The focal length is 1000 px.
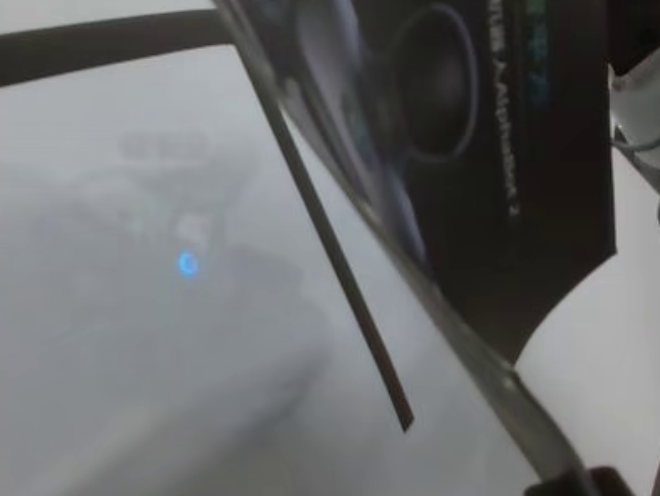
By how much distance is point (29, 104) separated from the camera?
0.337m

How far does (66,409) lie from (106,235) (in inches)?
2.68

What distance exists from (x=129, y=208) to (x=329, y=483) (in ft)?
0.470

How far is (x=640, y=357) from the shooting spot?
0.976 metres

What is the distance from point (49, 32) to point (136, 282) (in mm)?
91

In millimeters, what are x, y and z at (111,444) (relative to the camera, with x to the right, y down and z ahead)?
(-69, 63, 318)

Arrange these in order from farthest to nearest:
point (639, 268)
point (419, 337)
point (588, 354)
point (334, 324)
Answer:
point (639, 268) → point (588, 354) → point (419, 337) → point (334, 324)

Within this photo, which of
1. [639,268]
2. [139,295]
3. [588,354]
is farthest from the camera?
[639,268]

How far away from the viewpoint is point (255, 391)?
0.393 metres

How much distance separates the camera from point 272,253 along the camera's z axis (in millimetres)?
436

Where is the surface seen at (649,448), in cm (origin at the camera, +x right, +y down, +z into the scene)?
(29.2, 18.3, 91.2)

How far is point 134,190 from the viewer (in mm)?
370

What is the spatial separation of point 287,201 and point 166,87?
0.082m

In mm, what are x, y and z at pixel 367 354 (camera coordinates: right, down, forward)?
(18, 51, 480)

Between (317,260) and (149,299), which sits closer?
(149,299)

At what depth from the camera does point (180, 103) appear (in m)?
0.413

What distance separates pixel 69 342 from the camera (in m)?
0.317

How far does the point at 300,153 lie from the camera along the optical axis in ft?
1.598

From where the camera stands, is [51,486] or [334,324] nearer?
[51,486]

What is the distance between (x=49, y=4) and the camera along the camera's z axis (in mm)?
364

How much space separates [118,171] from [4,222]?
6.2 cm

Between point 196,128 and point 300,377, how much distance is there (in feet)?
0.368
